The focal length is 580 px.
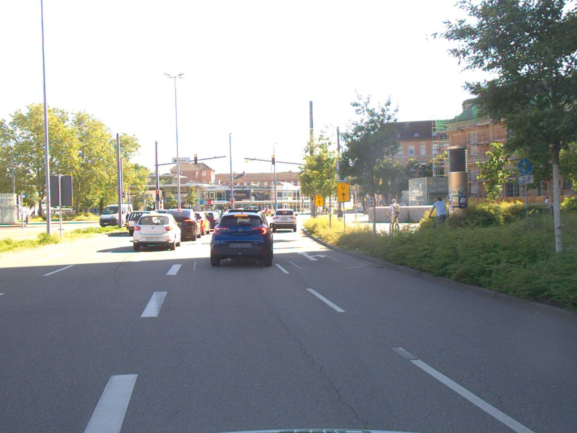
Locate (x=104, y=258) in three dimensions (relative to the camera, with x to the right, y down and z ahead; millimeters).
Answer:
(-6138, 1321, 19478)

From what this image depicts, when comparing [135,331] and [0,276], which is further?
[0,276]

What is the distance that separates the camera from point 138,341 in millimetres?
7063

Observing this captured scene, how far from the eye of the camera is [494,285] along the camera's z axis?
10.6 meters

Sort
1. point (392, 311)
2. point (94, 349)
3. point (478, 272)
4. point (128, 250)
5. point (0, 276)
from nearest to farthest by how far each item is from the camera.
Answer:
1. point (94, 349)
2. point (392, 311)
3. point (478, 272)
4. point (0, 276)
5. point (128, 250)

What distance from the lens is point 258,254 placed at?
1627cm

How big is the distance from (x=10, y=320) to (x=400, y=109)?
1616cm

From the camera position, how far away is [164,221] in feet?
78.0

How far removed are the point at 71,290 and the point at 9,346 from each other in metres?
4.96

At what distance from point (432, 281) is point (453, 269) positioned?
0.74 m

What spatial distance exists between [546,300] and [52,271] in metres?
11.7

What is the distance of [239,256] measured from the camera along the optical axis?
16259 mm

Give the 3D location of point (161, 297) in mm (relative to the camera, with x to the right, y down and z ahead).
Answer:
(-2299, 1402, 10556)

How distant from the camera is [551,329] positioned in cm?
762

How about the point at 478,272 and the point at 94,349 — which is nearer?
the point at 94,349

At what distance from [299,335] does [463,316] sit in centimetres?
275

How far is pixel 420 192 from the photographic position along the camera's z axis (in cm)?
6300

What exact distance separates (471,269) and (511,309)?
234 cm

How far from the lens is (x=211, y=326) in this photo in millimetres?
8004

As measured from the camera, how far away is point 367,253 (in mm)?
20286

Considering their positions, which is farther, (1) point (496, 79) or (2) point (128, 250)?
(2) point (128, 250)

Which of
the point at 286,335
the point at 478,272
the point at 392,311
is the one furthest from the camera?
the point at 478,272

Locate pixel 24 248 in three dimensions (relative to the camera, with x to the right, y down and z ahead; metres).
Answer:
(-10.20, 1.16, 22.62)
